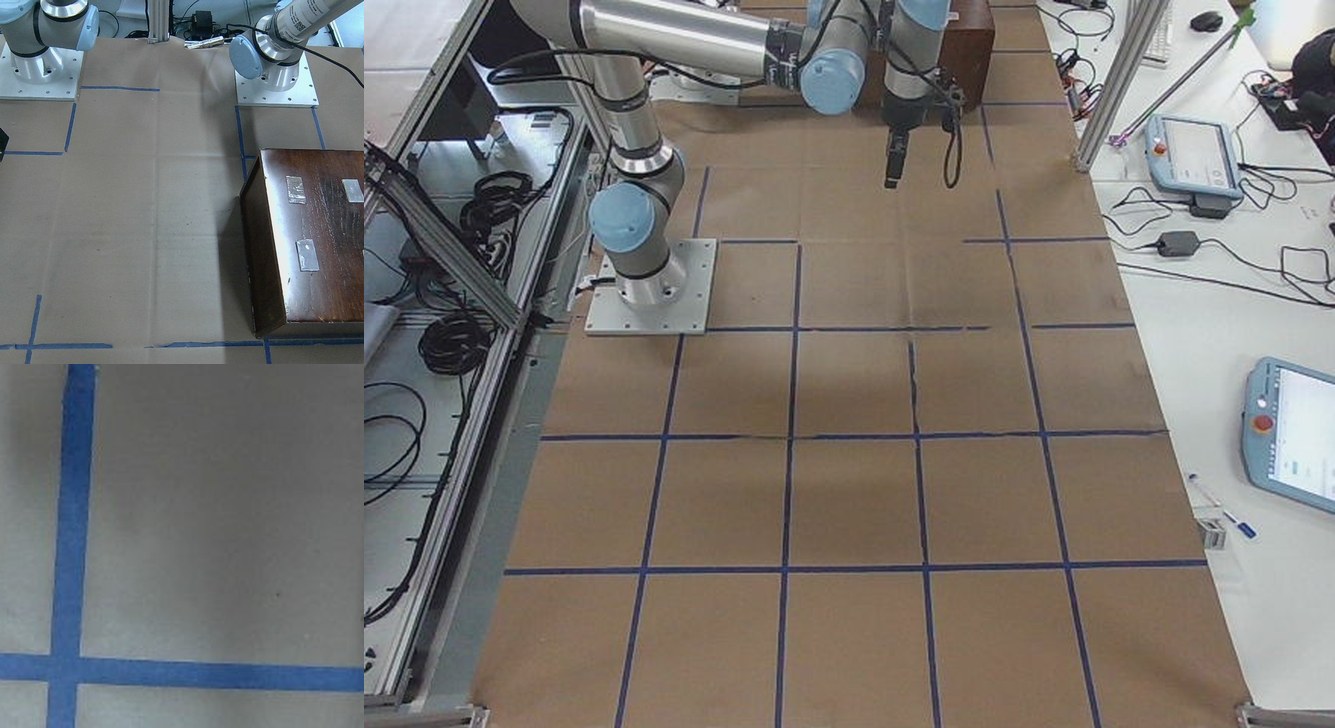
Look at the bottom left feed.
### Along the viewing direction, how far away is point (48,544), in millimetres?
271

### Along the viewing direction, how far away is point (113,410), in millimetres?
259

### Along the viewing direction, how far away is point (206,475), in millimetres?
267

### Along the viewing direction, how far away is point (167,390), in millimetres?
258

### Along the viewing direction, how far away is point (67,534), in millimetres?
270

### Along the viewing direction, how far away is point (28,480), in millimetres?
264

